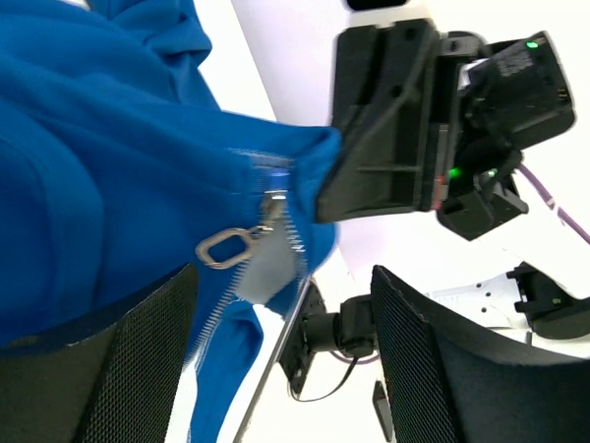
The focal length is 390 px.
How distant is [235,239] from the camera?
158 millimetres

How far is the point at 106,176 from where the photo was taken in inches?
6.10

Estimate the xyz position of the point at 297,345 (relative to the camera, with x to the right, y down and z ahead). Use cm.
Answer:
(0.4, 20.3, 62.9)

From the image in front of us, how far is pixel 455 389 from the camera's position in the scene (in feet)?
0.219

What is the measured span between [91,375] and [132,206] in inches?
3.81

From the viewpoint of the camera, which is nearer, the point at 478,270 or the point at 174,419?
the point at 174,419

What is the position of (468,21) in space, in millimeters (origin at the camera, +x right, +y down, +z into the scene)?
(273, -315, 600)

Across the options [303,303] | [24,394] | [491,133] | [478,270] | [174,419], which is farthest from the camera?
[478,270]

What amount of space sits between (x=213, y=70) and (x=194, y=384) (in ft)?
1.422

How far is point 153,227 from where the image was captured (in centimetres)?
16.1

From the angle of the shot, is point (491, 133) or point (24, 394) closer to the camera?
point (24, 394)

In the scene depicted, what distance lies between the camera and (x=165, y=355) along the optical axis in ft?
0.369

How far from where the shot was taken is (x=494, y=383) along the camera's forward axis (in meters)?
0.054

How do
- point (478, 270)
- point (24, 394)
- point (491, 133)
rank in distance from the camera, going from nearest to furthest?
1. point (24, 394)
2. point (491, 133)
3. point (478, 270)

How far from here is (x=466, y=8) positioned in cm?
59.3

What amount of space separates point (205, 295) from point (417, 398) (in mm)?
102

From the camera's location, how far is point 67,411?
66mm

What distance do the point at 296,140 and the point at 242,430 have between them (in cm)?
41.5

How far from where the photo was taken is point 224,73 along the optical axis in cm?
60.5

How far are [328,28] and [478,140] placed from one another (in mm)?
478

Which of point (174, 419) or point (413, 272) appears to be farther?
point (413, 272)

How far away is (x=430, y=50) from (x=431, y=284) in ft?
2.534

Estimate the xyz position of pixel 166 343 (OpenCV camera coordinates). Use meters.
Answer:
(-0.038, 0.036, 0.112)
